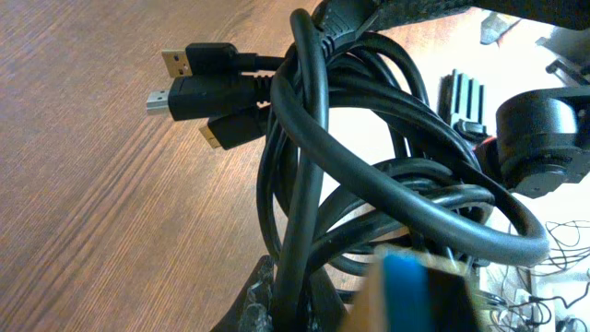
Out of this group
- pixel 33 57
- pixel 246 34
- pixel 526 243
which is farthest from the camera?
pixel 246 34

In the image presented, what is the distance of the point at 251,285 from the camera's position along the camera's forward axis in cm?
7.2

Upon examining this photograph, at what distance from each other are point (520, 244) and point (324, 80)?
0.065 metres

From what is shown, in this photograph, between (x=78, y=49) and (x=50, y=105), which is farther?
(x=78, y=49)

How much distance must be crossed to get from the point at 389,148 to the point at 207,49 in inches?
12.96

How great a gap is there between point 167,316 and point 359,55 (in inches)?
10.58

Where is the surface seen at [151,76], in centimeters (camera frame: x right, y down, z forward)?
(-16.9, -10.6, 35.0)

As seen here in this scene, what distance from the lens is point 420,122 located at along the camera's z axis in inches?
4.28

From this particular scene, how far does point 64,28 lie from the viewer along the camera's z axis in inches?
13.58

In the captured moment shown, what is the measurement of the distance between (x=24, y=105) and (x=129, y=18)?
0.158 m

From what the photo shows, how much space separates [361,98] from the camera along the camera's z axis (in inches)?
4.27

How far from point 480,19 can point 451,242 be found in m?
0.693

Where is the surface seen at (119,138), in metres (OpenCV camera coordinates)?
(-0.185, -0.029, 0.312)

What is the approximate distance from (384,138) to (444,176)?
307mm

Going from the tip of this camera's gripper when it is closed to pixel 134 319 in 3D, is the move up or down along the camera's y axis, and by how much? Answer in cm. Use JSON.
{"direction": "down", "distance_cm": 9.8}

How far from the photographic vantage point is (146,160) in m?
0.310

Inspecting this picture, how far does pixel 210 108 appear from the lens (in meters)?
0.110

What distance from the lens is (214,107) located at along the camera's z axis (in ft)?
0.360

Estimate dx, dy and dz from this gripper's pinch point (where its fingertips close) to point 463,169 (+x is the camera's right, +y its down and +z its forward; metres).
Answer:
(0.064, -0.033, 0.016)

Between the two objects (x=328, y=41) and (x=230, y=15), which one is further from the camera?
(x=230, y=15)

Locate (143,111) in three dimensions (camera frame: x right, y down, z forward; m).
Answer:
(-0.169, -0.061, 0.331)

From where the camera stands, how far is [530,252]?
74 mm

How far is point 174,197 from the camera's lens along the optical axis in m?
0.303

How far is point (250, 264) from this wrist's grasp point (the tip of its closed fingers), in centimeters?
21.7

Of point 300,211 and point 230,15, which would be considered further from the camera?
point 230,15

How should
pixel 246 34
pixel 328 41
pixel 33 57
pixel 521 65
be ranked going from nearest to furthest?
pixel 328 41, pixel 33 57, pixel 246 34, pixel 521 65

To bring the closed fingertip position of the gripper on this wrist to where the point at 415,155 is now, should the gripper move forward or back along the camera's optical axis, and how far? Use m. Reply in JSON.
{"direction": "forward", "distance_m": 0.023}
